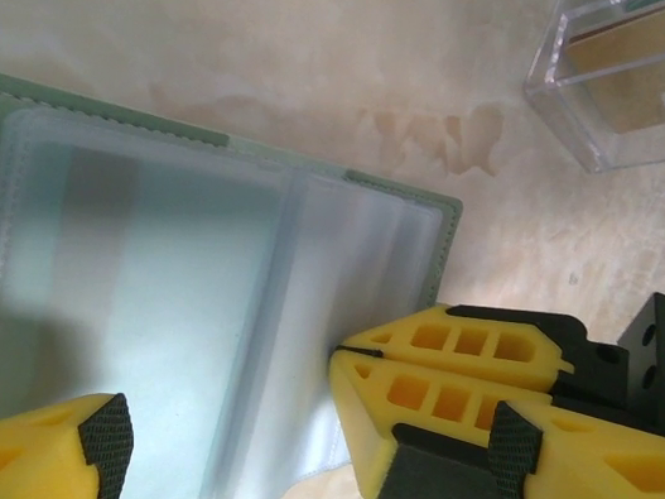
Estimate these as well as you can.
Checking the spot at pixel (622, 384) against the card holder at (164, 262), the farther from the camera turns out to be the spot at pixel (622, 384).
Checking the spot at pixel (352, 30) against the spot at pixel (507, 178), the farther from the camera turns out to be the spot at pixel (507, 178).
Checking the spot at pixel (223, 470) against the spot at pixel (217, 281), the farther from the camera turns out to be the spot at pixel (223, 470).
Checking the spot at pixel (345, 283) against the spot at pixel (447, 294), the farther from the camera turns out to be the spot at pixel (447, 294).
From the spot at pixel (507, 178) to the card holder at (164, 262) it is 16.0 centimeters.
The direct distance between the spot at pixel (447, 294) and the spot at pixel (622, 384) works out to 8.5 centimeters.
